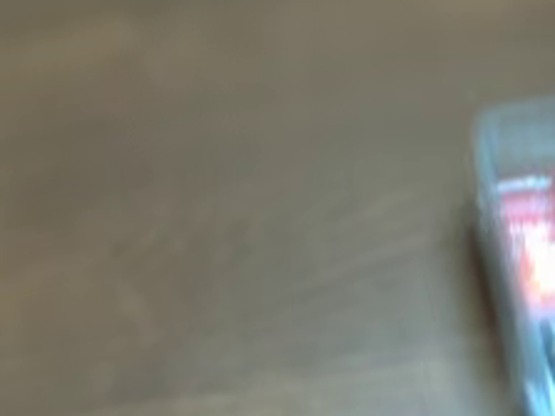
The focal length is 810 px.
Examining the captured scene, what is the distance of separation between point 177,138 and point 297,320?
0.610 ft

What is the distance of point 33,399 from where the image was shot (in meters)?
0.54

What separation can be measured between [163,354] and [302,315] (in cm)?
9.7

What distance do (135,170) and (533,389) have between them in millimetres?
329

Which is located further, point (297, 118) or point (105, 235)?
point (297, 118)

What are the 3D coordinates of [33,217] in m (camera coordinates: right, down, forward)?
(-0.186, 0.007, 0.617)

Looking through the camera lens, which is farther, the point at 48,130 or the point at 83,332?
the point at 48,130

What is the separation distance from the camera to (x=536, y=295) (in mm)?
471

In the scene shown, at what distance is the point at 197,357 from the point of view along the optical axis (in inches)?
21.51

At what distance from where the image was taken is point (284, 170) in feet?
2.04

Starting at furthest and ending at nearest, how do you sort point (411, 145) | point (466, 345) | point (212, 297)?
point (411, 145) > point (212, 297) > point (466, 345)

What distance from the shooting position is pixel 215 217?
0.60 m

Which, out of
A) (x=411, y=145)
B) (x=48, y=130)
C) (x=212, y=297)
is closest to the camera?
(x=212, y=297)

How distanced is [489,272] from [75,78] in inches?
14.97

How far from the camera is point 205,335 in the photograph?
55.5cm

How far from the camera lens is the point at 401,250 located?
1.890ft

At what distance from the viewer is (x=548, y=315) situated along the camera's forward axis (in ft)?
1.53

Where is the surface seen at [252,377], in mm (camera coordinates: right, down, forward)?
(-17, 108, 536)

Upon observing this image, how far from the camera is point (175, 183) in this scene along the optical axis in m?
0.62

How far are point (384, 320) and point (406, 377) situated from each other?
41 mm

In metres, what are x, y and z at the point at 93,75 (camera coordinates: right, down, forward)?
(-0.160, -0.115, 0.693)

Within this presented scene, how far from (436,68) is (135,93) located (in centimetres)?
25.3
